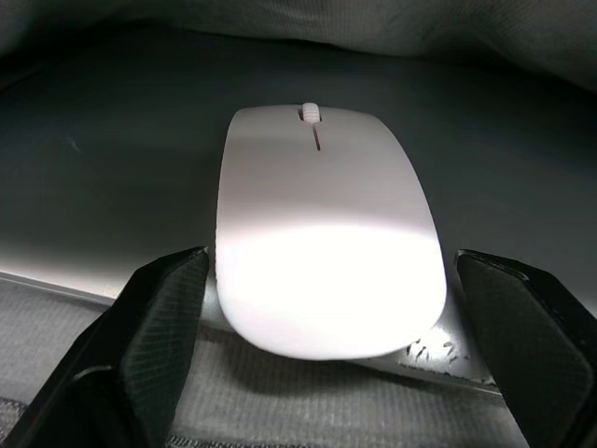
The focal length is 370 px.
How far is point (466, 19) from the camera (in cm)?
18.4
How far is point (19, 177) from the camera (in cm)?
12.6
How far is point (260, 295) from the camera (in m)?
0.08
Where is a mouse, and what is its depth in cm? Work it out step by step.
Pixel: (326, 251)
Opposite edges: (216, 238), (433, 224)
Apparent size = sqrt((433 - 216)^2 + (238 - 224)^2) = 217 px
Actual size: about 5.5 cm
Distance = focal length * actual size / apparent size = 370 * 5.5 / 217 = 9.4 cm
